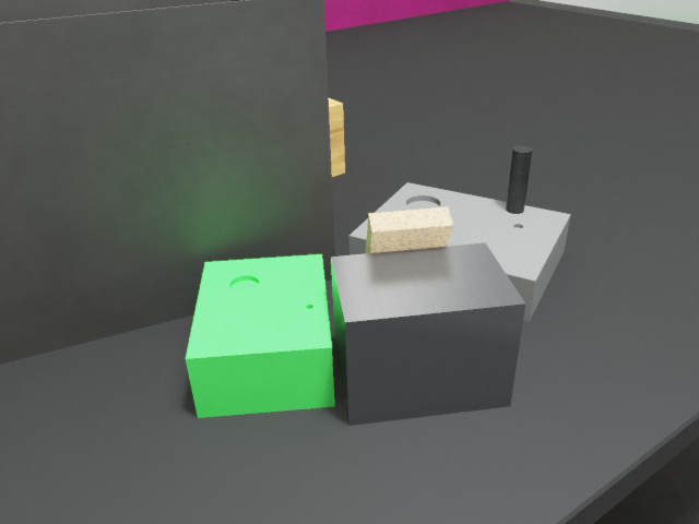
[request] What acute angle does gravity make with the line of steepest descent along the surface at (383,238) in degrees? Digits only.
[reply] 23
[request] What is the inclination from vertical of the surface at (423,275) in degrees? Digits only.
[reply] 90
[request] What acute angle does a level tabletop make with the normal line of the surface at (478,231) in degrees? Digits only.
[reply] 90
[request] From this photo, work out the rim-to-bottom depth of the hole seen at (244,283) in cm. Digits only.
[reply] 0.4
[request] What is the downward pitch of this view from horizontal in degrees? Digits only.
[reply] 31
